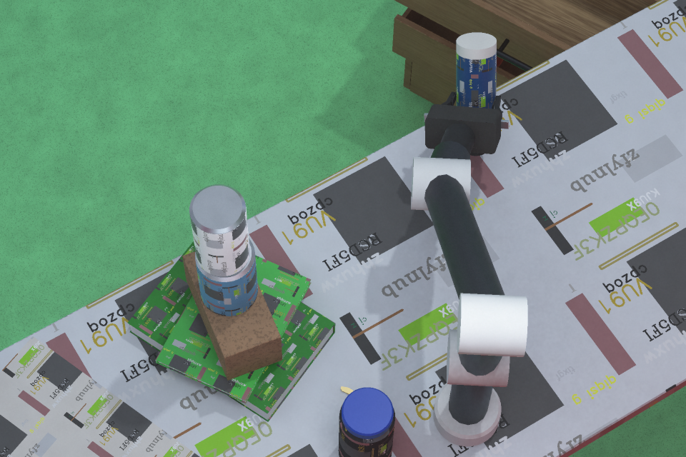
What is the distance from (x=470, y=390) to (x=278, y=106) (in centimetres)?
143.8

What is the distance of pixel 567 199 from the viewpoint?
7.836ft

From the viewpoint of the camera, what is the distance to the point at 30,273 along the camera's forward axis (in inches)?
128.08

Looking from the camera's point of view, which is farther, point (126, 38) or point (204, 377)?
point (126, 38)

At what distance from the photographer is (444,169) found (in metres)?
2.125

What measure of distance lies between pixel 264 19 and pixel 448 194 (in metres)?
1.530

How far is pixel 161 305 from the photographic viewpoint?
2.274 meters

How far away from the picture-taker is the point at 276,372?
2231 mm

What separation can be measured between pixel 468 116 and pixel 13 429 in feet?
2.383

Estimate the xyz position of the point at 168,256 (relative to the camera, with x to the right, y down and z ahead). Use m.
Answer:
(-0.336, 0.054, 3.272)

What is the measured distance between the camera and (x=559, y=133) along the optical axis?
2.438 m

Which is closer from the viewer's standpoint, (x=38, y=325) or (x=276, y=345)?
(x=276, y=345)

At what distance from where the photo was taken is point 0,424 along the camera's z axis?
222.6cm

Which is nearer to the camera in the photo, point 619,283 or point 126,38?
point 619,283

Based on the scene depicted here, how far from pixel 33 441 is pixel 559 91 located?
89.8 cm

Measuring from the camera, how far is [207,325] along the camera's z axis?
7.262 feet

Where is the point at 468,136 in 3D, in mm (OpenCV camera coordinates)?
(164, -120, 2229)
